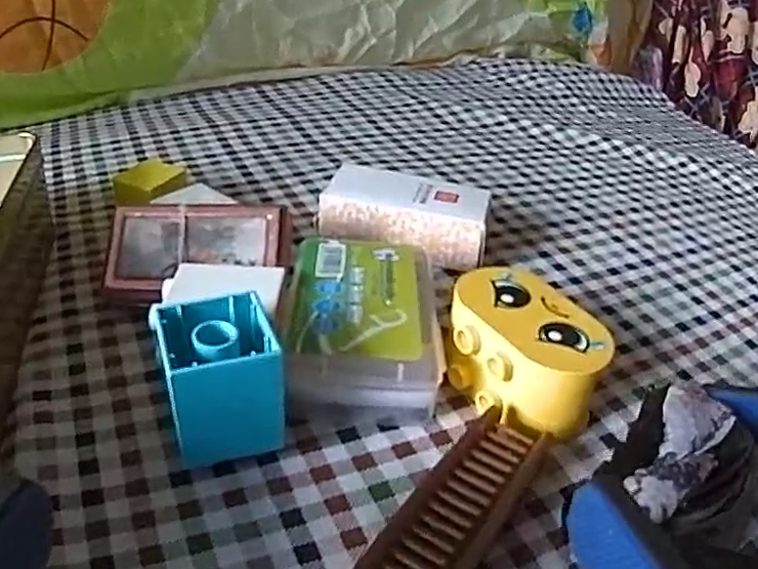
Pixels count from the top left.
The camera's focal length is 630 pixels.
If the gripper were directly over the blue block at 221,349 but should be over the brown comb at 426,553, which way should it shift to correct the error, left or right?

Right

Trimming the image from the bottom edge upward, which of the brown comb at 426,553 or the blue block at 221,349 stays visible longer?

The blue block

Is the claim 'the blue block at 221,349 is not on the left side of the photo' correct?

No

